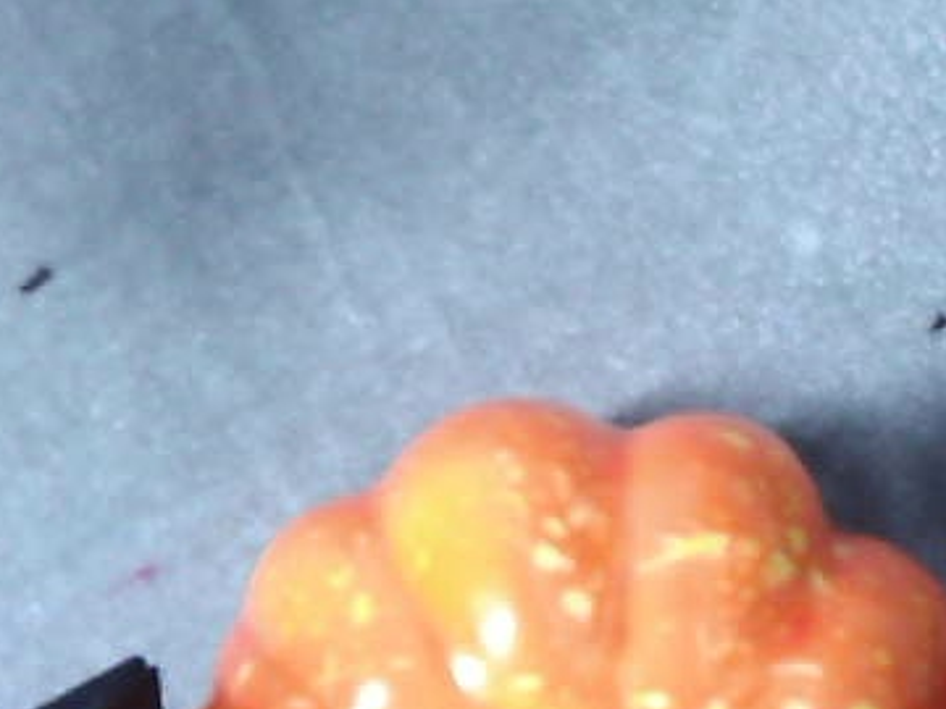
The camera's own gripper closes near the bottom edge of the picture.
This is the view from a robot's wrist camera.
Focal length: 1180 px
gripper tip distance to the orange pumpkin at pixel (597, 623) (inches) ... 1.1
